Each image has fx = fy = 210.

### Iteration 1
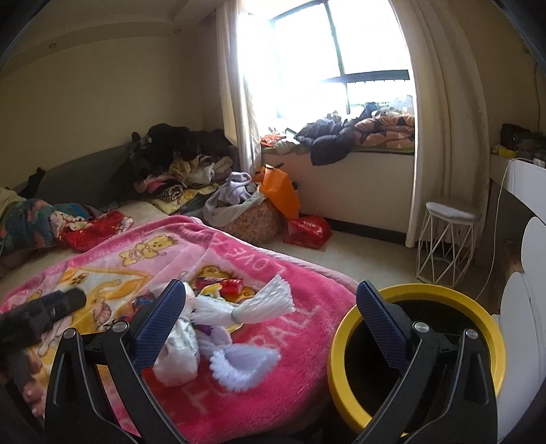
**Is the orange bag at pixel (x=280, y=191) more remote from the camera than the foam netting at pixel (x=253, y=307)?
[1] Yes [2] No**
[1]

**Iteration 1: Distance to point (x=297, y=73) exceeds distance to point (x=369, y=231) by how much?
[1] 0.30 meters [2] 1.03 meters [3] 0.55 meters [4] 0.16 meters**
[3]


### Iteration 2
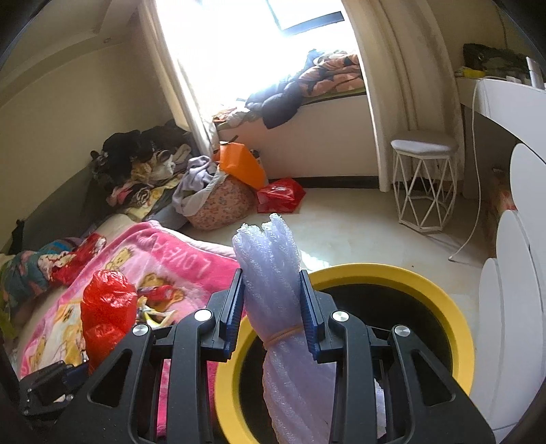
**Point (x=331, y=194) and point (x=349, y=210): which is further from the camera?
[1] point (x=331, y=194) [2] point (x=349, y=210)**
[1]

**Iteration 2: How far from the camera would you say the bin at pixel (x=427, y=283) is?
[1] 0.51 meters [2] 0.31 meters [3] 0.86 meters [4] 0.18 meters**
[4]

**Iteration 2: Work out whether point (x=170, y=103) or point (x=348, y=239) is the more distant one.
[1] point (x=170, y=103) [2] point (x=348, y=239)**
[1]


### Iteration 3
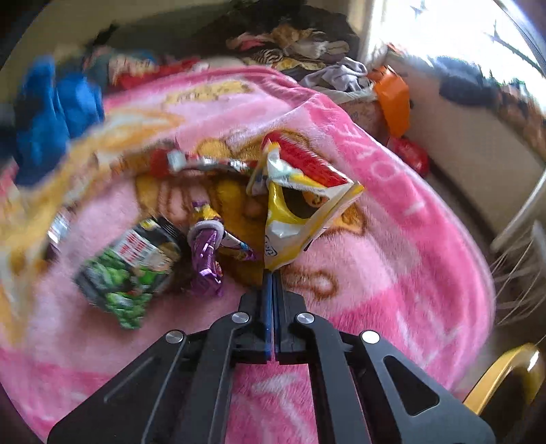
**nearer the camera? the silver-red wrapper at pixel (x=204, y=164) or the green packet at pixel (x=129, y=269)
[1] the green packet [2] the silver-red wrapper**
[1]

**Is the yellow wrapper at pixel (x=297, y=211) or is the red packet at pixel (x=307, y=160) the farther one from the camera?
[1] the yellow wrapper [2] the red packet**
[2]

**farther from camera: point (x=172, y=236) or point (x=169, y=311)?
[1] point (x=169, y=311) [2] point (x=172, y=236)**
[2]

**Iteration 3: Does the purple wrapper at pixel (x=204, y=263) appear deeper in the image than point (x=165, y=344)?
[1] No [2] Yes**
[2]


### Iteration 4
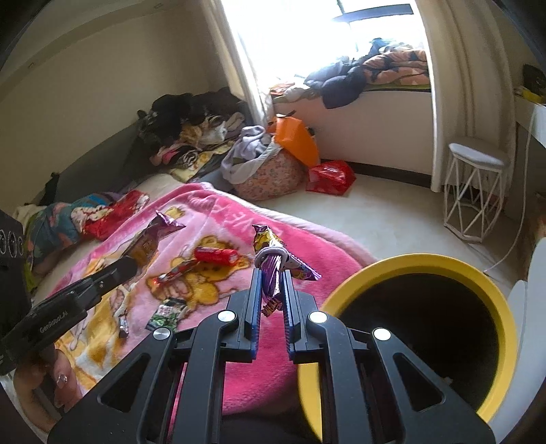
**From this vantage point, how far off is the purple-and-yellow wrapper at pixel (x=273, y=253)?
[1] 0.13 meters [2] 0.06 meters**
[1]

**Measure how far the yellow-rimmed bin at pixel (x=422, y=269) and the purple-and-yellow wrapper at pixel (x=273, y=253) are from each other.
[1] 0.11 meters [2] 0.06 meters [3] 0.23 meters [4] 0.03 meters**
[3]

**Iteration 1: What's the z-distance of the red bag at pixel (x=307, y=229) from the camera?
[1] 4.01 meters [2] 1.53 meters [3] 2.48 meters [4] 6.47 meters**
[2]

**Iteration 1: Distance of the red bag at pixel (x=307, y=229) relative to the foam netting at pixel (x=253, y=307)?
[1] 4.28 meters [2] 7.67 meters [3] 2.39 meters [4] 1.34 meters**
[4]


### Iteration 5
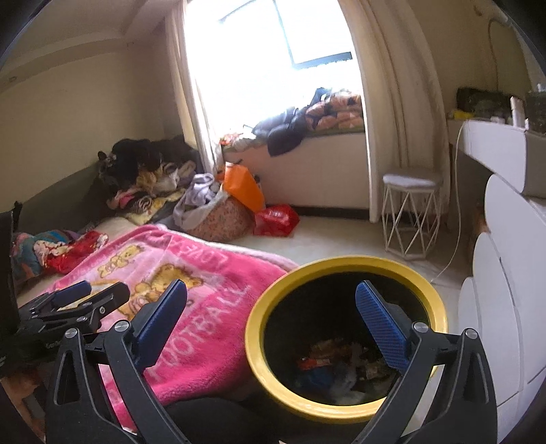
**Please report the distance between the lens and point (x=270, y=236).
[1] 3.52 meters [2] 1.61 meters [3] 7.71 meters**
[2]

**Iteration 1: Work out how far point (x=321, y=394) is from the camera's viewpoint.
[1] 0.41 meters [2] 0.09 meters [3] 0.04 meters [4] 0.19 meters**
[4]

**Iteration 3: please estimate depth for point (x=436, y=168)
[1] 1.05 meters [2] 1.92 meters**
[1]

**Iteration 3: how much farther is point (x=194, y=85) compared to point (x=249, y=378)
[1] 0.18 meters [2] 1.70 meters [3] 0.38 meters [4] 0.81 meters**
[3]

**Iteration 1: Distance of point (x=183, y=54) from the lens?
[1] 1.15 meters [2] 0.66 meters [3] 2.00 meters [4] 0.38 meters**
[3]

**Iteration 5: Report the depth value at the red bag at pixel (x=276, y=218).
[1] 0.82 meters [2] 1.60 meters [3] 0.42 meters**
[2]

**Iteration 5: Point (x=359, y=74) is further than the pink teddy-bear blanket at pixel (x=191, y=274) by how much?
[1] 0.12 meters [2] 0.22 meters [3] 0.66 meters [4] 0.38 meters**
[4]

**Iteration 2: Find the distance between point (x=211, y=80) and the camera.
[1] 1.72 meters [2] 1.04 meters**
[1]

